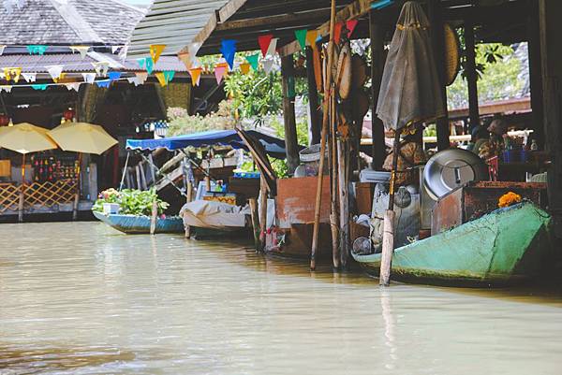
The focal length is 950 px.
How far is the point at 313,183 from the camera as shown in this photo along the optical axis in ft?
38.6

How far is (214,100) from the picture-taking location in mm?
27094

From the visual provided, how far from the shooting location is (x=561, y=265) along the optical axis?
335 inches

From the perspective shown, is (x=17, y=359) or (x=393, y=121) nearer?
(x=17, y=359)

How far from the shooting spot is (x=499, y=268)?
8102 millimetres

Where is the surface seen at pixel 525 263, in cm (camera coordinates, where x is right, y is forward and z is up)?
(206, 801, -64)

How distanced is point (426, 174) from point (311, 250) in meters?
2.57

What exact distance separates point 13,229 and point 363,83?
1327 centimetres

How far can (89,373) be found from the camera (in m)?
5.48

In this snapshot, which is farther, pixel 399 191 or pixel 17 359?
pixel 399 191

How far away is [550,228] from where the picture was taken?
7.76 m

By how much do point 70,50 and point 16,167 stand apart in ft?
13.2

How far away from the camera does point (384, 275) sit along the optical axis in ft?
29.3

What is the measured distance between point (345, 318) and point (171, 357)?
180 cm

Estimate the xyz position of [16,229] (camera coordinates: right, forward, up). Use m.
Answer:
(-6.16, 22.06, -0.98)

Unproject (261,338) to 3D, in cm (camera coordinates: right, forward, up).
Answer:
(-13, 650, -103)

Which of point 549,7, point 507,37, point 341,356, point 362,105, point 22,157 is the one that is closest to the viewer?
point 341,356

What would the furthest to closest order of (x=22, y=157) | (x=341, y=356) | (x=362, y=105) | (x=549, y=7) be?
(x=22, y=157) → (x=362, y=105) → (x=549, y=7) → (x=341, y=356)

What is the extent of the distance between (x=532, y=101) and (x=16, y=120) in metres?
16.7

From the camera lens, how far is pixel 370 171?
1117 centimetres

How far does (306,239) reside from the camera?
11.8 meters

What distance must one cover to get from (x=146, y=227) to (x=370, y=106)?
7.48 metres
